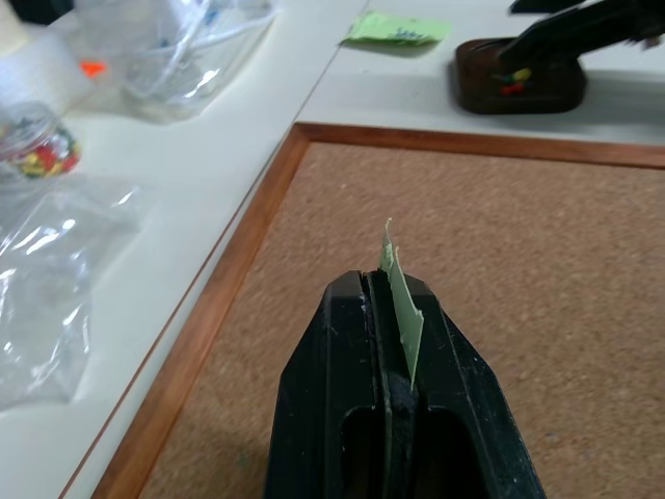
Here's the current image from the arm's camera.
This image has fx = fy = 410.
Operator: Work out whether the green note at <400, 303> or pixel <553, 166> is the more distant one. Answer in a sentence.
Robot: Pixel <553, 166> is further away.
Operator: Are the camera and pixel <123, 483> separated by more than 4 inches? Write 1 for yes and 0 for no.
Robot: 1
Operator: How far does the camera sit from pixel <234, 280>? Answer in a sentence.
Robot: That's 8.7 inches.
Operator: what depth is pixel <53, 301> at
Tell me briefly.
Robot: Estimated at 9.0 inches.
Operator: Tell me if pixel <570, 421> is nearer to the camera than 4 inches. Write 1 for yes and 0 for no.
Robot: 0
